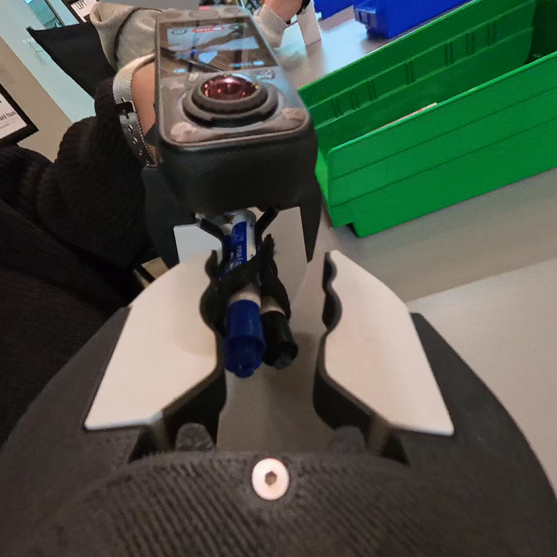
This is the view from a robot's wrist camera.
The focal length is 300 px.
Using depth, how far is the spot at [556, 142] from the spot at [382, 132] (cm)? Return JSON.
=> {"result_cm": 14.7}
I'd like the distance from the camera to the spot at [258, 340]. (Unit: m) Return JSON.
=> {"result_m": 0.131}
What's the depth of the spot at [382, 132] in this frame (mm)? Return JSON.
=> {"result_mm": 222}
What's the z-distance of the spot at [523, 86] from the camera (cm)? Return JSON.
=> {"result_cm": 20.7}
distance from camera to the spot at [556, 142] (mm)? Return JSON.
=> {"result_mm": 244}
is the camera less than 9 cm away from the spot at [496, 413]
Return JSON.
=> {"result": true}
